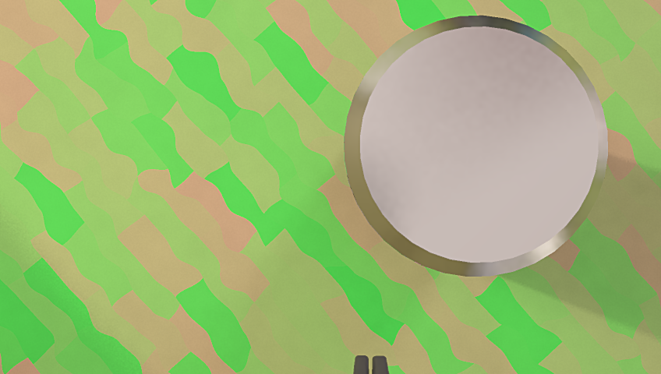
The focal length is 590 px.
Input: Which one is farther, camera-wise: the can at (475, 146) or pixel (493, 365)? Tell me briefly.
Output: Comparing the can at (475, 146) with pixel (493, 365), the object at greater depth is pixel (493, 365).
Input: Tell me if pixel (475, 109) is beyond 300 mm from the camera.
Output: no
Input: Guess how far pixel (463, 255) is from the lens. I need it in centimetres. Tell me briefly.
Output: From where the picture was taken, pixel (463, 255) is about 14.4 cm away.
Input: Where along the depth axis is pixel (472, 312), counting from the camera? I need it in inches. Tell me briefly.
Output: In camera coordinates, pixel (472, 312) has a depth of 10.4 in.
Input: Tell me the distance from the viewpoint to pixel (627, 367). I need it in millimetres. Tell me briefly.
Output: In camera coordinates, pixel (627, 367) has a depth of 261 mm.
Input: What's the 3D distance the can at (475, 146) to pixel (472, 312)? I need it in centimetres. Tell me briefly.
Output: Taking depth into account, the can at (475, 146) and pixel (472, 312) are 14.0 cm apart.
